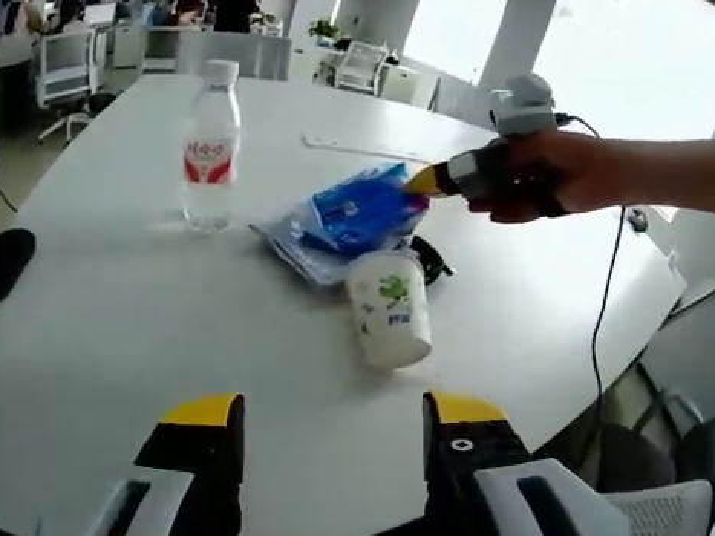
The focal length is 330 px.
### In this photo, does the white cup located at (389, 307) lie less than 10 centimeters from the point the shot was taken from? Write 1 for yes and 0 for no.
0

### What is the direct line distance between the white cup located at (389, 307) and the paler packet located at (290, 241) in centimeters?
approximately 12.4 centimeters

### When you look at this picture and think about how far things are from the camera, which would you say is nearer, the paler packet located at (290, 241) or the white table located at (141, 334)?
the white table

